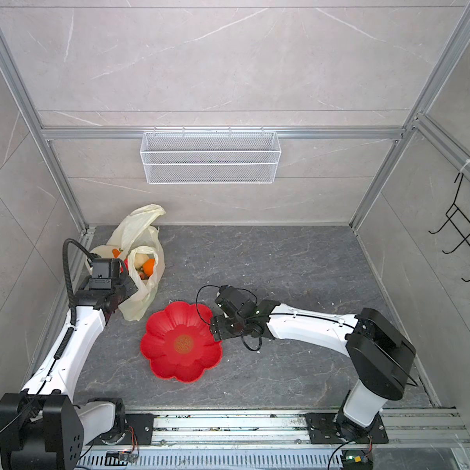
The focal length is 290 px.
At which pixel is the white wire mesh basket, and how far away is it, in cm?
(163, 160), 89.9 cm
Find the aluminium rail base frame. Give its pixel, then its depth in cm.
(272, 440), 74.3 cm
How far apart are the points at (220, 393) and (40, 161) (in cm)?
95.0
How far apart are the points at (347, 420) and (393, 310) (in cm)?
55.2
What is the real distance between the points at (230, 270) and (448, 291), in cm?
66.1
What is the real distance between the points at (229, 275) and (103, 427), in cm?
62.2
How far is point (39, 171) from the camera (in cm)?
97.5
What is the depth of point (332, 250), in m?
1.153
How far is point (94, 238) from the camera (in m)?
1.193
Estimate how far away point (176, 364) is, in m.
0.860
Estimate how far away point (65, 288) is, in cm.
56.1
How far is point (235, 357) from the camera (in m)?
0.875
